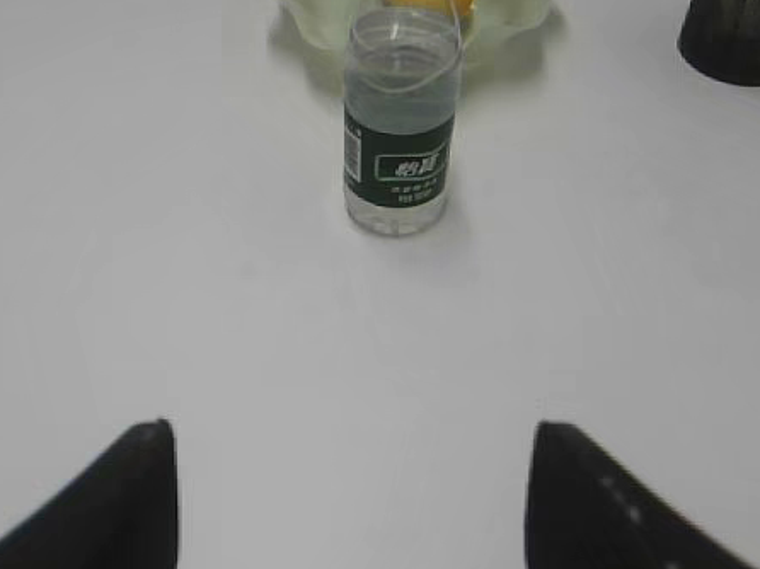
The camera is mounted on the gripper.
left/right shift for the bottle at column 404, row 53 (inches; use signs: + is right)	+1.2
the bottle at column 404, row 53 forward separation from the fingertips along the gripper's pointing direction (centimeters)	29.8
